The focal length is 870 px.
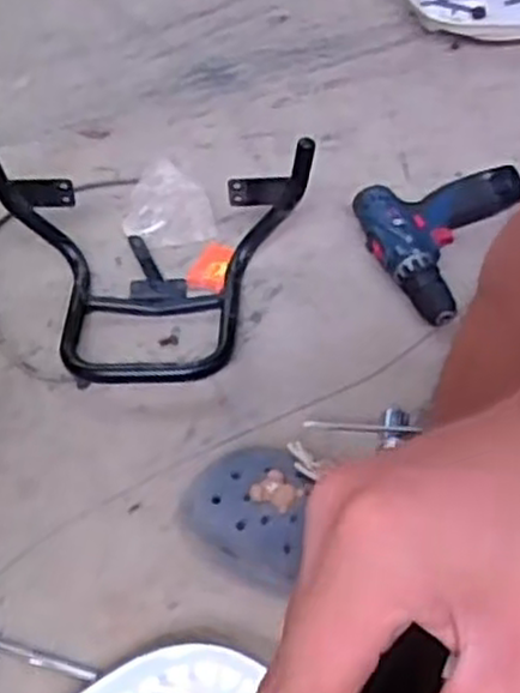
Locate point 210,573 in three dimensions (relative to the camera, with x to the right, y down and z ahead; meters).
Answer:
(-0.042, 0.188, 0.743)

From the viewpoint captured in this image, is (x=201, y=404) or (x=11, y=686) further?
(x=201, y=404)

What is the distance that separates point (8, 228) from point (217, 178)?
0.25 metres

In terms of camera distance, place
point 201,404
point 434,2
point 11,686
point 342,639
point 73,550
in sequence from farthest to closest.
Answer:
point 434,2 → point 201,404 → point 73,550 → point 11,686 → point 342,639

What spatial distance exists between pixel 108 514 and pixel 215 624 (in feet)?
0.45

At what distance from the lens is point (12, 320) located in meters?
0.92

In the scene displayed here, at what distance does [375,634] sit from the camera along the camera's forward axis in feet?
0.66

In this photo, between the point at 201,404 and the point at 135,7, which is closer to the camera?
the point at 201,404

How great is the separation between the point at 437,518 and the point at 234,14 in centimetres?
120.0

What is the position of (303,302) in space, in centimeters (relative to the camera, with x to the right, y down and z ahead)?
(4.6, -4.7, 91.5)

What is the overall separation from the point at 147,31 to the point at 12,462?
0.74 m

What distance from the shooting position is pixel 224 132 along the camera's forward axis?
1.10 meters

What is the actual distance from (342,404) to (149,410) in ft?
0.60

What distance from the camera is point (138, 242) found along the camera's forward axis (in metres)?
0.96

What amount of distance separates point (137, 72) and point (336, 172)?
1.118ft

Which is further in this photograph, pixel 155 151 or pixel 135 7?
pixel 135 7

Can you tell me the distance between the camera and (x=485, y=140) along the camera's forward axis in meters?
1.09

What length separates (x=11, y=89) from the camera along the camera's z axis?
1192 mm

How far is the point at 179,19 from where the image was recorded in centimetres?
128.6

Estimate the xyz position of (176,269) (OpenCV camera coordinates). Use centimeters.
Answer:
(-9.1, -8.6, 95.2)

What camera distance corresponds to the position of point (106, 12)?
4.204ft

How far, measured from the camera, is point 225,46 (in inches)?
48.57

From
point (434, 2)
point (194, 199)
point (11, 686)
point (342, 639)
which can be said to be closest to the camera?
point (342, 639)
